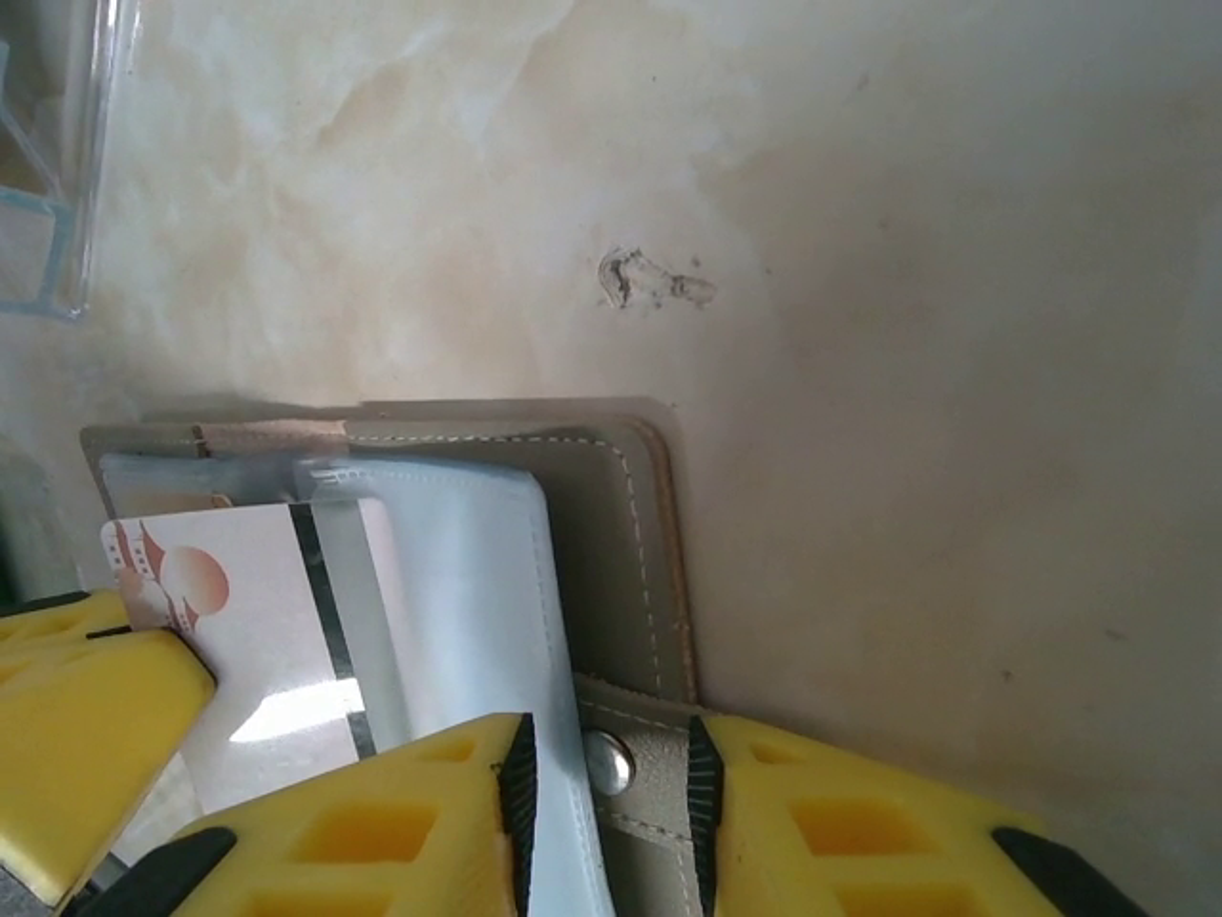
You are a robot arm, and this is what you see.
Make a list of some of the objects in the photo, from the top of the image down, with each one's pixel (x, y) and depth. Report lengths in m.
1. clear plastic box: [56, 56]; 0.143 m
2. brown leather card holder: [604, 480]; 0.092 m

